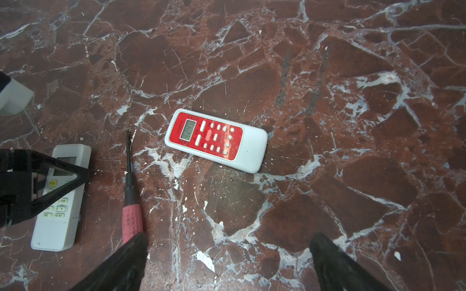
In image coordinates where y increases downward, which object has the smaller y value: the red-faced remote at (215, 139) or the screwdriver at (131, 199)? the red-faced remote
Making a two-panel strip of the screwdriver at (131, 199) and the red-faced remote at (215, 139) arranged as they are in the photo, which panel goes on the right, the red-faced remote at (215, 139) or the screwdriver at (131, 199)? the red-faced remote
If the screwdriver at (131, 199) were nudged slightly to the left from the camera's view, would the screwdriver at (131, 199) and the red-faced remote at (215, 139) end up closer together or further apart? further apart
